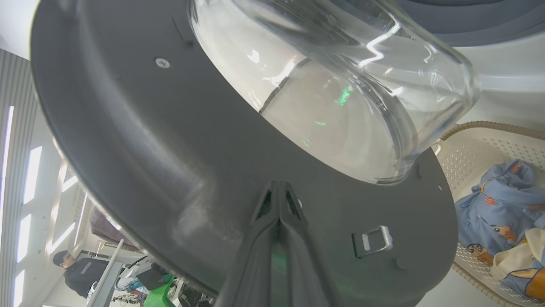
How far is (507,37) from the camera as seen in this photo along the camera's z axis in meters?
0.205

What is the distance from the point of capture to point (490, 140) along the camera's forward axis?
0.376 m

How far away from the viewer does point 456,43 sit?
259 mm

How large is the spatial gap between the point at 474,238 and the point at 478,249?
0.020 metres

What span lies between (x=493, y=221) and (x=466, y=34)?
0.323m

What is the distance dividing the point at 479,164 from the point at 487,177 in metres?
0.059

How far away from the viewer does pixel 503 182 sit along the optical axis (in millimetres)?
343

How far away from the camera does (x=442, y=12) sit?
289 millimetres

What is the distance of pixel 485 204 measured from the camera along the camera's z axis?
0.366 metres

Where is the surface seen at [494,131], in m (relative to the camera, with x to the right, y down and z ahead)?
(0.382, -0.034, 0.350)

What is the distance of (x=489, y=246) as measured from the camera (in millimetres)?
361

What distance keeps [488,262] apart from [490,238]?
0.136 ft

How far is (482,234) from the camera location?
373 mm

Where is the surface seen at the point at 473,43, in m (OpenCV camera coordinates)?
(0.239, -0.128, 0.241)

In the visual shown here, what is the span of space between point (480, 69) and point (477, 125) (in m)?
0.137

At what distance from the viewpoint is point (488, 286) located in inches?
11.14

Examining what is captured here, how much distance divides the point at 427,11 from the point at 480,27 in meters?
0.100

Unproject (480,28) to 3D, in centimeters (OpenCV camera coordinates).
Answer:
(23.9, -14.1, 23.1)
